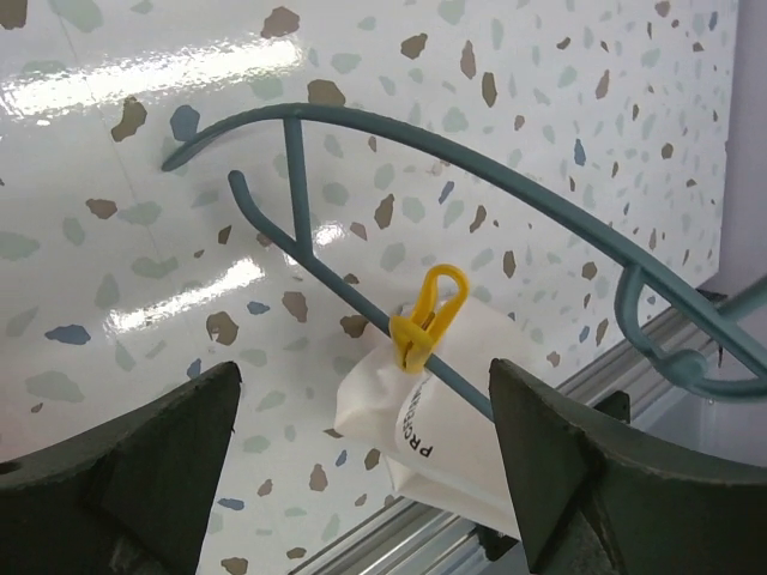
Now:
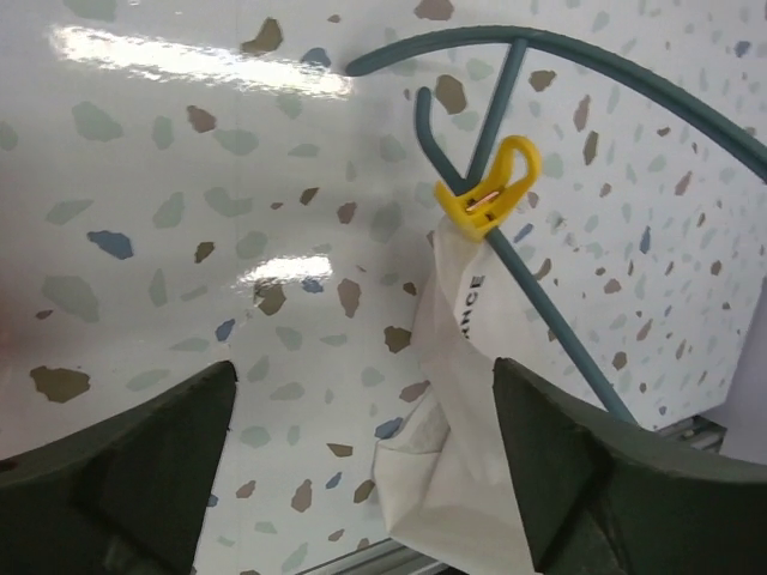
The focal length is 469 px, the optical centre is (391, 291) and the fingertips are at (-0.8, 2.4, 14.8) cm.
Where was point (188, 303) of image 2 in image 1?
[154, 359]
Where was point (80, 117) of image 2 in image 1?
out of view
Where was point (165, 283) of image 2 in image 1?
[128, 350]
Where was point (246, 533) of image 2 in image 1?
[279, 521]
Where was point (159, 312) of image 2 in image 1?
[132, 374]
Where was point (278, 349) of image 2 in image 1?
[248, 369]
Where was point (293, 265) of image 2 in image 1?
[233, 296]
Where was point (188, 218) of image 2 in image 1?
[125, 292]
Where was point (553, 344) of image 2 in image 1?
[513, 279]
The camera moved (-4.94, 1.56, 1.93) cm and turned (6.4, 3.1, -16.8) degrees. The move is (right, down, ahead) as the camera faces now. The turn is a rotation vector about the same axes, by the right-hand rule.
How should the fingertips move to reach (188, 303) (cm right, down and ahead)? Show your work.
Same point in image 1: (154, 359)
Lens distortion: small
Without the rotation = (154, 359) rotated by (-6.4, -3.1, 16.8) degrees = (100, 336)
Disparity in x = 100 − 188 = -88 px
Pixels from centre = 100 − 391 = -291 px
Depth = (focal length × move right − pixels from centre × move ahead) / disparity = (469 × (-4.94) − (-291) × 1.93) / (-88) = (-2316.86 − (-561.63)) / (-88) = -1755.23 / (-88) = 19.9 cm
Right of the camera = (x − centre x) × depth / focal length = (188 − 391) × 19.9 / 469 = -8.6 cm
Down from the camera = (y − centre y) × depth / focal length = (303 − 291) × 19.9 / 469 = 0.5 cm
From the fingertips = (right, down, depth) − fingertips = (-8.6, 0.5, 19.9) − (-0.8, 2.4, 14.8) = (-7.8, -1.9, 5.1) cm
Between the fingers? no
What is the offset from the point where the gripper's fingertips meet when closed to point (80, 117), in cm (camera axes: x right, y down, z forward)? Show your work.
Same point in image 1: out of view, so can't triangulate
Estimated depth ≈ 15.8 cm
Right of the camera = (x − centre x) × depth / focal length = (80 − 391) × 15.8 / 469 = -10.5 cm
Down from the camera = (y − centre y) × depth / focal length = (117 − 291) × 15.8 / 469 = -5.9 cm
From the fingertips = (right, down, depth) − fingertips = (-10.5, -5.9, 15.8) − (-0.8, 2.4, 14.8) = (-9.7, -8.3, 1.0) cm
Between the fingers? no
